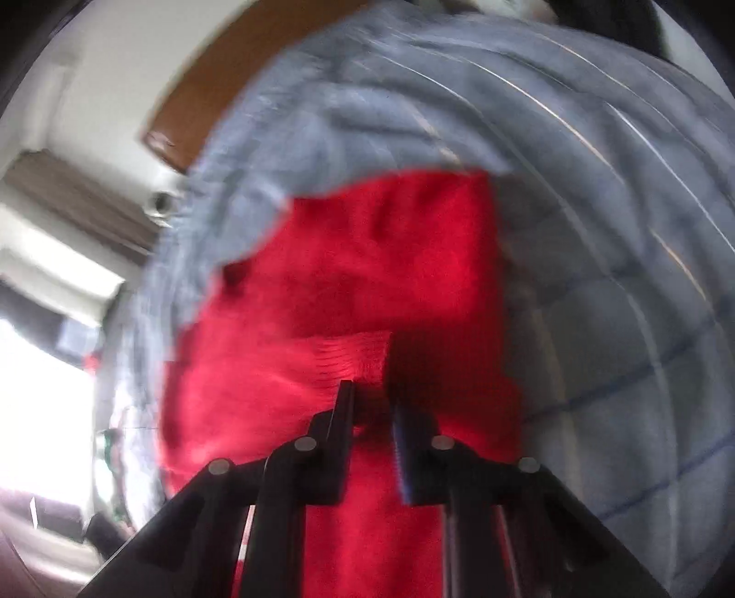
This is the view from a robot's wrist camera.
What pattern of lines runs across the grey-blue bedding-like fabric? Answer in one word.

Stripes

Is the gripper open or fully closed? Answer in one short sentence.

The gripper is open, with a gap between its fingers.

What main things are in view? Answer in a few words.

Red garment, grey-blue fabric, black gripper fingers

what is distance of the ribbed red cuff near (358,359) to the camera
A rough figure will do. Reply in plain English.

Depth: 13 cm.

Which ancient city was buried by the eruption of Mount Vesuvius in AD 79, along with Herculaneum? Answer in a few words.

Pompeii

